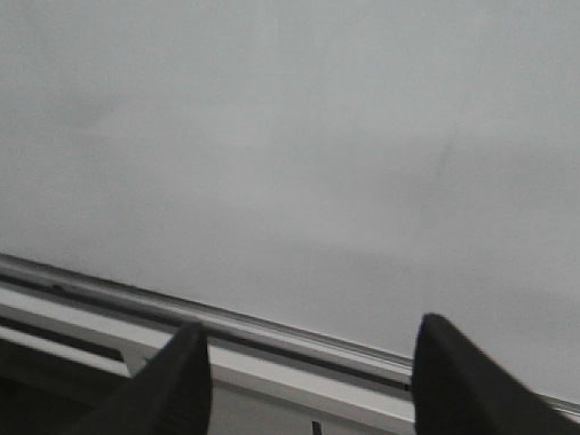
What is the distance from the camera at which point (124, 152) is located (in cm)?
29.6

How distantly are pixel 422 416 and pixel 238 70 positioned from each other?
0.561 ft

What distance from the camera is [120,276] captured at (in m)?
0.370

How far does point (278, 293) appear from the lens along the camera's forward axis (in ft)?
1.051

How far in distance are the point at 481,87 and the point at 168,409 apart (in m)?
0.165

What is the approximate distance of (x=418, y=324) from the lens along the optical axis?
11.53 inches

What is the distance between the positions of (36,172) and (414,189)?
0.223 meters

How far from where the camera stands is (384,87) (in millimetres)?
218

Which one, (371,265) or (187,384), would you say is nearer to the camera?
(187,384)

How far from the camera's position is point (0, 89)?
303 millimetres

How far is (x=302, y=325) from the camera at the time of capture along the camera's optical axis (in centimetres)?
33.1

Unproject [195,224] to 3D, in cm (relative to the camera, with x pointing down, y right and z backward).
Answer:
(0.4, -5.2, -31.1)

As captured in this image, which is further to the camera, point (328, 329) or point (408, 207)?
point (328, 329)

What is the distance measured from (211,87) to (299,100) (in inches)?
1.65

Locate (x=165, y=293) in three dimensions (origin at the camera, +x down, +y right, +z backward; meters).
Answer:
(0.048, -0.079, -0.363)

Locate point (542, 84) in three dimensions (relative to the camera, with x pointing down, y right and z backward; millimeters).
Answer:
(-47, 89, -194)

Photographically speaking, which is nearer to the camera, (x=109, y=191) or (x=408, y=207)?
(x=408, y=207)

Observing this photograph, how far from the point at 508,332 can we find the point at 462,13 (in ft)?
0.517

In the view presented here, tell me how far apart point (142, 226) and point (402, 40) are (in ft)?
0.626

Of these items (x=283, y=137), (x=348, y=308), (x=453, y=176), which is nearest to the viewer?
(x=453, y=176)

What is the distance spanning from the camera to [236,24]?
22.6 centimetres

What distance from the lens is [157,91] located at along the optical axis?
26.3 cm

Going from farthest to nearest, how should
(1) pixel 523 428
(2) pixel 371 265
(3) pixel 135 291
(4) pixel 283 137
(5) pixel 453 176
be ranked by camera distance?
(3) pixel 135 291 → (2) pixel 371 265 → (4) pixel 283 137 → (5) pixel 453 176 → (1) pixel 523 428
